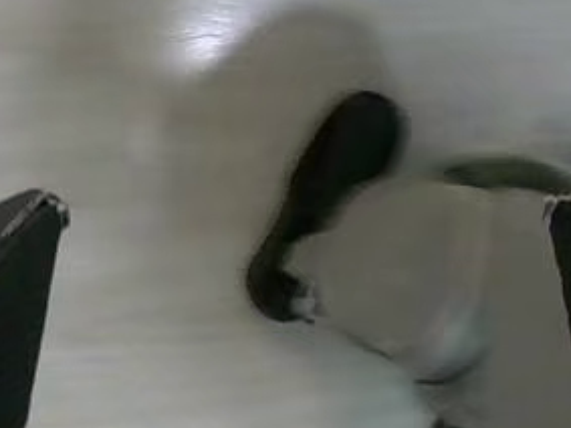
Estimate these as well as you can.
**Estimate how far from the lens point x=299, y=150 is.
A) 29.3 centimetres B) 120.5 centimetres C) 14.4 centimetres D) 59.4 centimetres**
D)

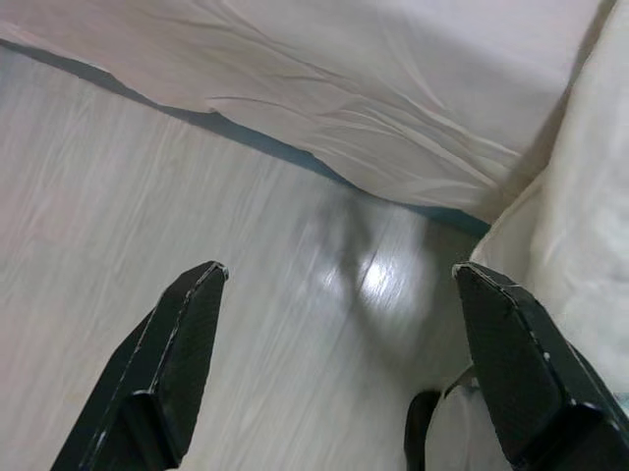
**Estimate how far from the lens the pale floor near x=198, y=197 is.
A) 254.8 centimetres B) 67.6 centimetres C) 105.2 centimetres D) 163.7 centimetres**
B)

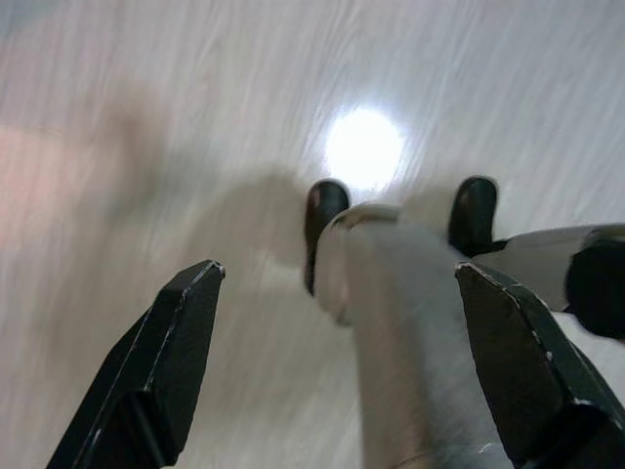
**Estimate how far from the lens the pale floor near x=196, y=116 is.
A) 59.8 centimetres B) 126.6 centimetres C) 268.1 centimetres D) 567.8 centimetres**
A)

